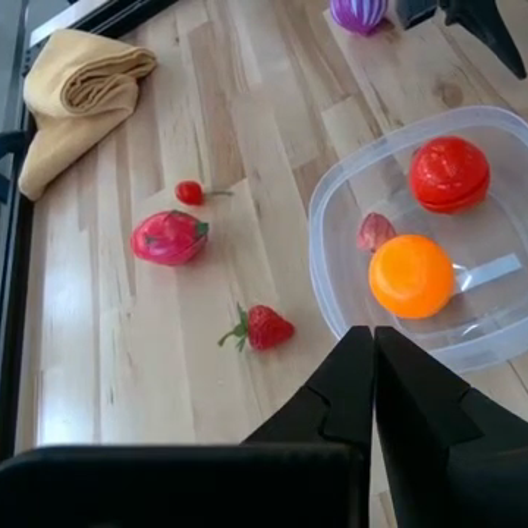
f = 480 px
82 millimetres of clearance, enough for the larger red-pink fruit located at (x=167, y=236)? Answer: Yes.
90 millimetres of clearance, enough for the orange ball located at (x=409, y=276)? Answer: Yes.
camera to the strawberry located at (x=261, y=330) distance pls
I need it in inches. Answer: The estimated depth of the strawberry located at (x=261, y=330) from the camera is 13.4 inches.
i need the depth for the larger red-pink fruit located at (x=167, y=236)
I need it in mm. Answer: Relative to the camera, the larger red-pink fruit located at (x=167, y=236) sits at a depth of 395 millimetres.
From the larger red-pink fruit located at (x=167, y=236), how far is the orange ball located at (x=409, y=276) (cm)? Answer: The distance separating the larger red-pink fruit located at (x=167, y=236) and the orange ball located at (x=409, y=276) is roughly 21.6 centimetres.
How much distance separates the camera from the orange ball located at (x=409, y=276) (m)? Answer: The z-distance from the camera to the orange ball located at (x=409, y=276) is 0.287 metres.
